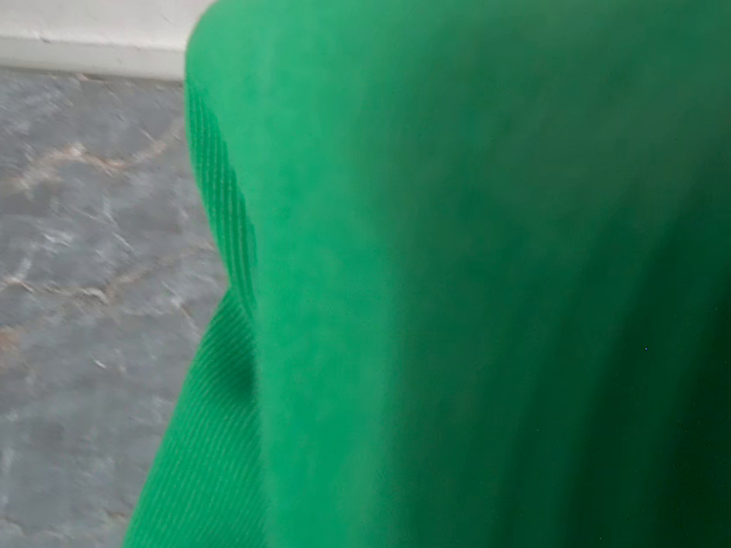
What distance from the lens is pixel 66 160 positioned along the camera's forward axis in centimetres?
32.1

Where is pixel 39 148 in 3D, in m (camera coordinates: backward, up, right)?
(-0.326, 0.064, -0.167)

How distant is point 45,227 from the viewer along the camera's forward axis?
0.310 meters

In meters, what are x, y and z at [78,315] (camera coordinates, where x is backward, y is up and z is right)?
(-0.291, -0.014, -0.126)

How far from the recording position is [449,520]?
0.291 feet

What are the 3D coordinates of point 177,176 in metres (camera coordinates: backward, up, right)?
(-0.305, 0.048, -0.091)

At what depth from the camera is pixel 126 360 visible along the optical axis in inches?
11.01

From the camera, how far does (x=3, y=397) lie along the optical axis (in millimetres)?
286

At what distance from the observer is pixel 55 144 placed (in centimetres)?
32.5

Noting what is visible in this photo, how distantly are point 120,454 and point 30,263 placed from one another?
102mm

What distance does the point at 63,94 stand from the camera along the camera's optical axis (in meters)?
0.336

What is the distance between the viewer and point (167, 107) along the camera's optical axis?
320 millimetres

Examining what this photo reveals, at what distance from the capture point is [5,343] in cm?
29.4
